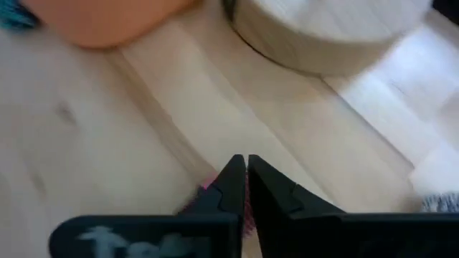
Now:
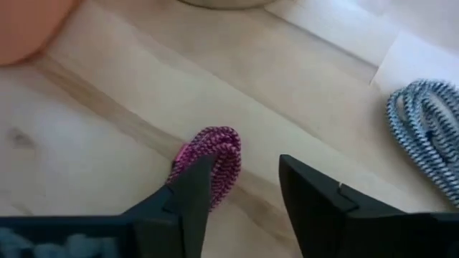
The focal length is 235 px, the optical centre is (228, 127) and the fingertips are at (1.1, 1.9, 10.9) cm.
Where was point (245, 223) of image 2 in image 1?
out of view
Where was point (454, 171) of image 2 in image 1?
out of view
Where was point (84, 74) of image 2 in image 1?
[146, 80]
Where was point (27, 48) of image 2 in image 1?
[110, 41]
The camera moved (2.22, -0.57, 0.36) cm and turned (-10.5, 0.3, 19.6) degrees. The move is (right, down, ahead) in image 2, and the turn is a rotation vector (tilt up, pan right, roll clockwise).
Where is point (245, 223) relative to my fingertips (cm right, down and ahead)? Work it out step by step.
Same point in image 1: out of view, so can't triangulate
Depth ≈ 12.2 cm
Right of the camera = (x − centre x) × depth / focal length = (245 − 228) × 12.2 / 235 = 0.9 cm
Down from the camera = (y − centre y) × depth / focal length = (223 − 127) × 12.2 / 235 = 5.0 cm
From the fingertips = (right, down, depth) − fingertips = (0.9, 5.0, 12.2) − (1.1, 1.9, 10.9) = (-0.2, 3.1, 1.3) cm
Is that point where the fingertips would close? no
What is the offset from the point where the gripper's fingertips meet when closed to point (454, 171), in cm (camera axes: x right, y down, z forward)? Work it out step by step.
Same point in image 1: out of view, so can't triangulate
Depth ≈ 11.4 cm
Right of the camera ≈ 11.1 cm
Down from the camera ≈ 2.2 cm
From the fingertips = (right, down, depth) − fingertips = (11.1, 2.2, 11.4) − (1.1, 1.9, 10.9) = (10.0, 0.3, 0.5) cm
Is that point where the fingertips would close? no
